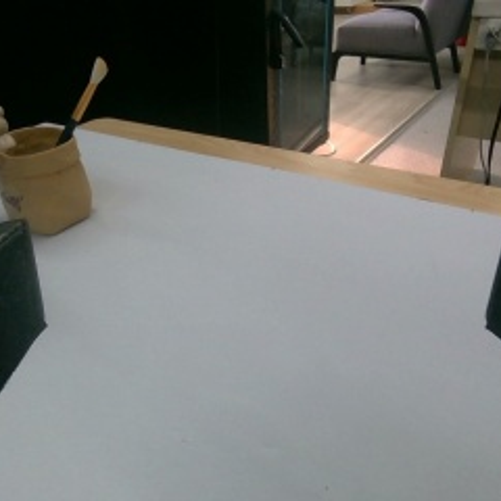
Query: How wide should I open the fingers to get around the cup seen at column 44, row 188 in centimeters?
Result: 7.2 centimeters
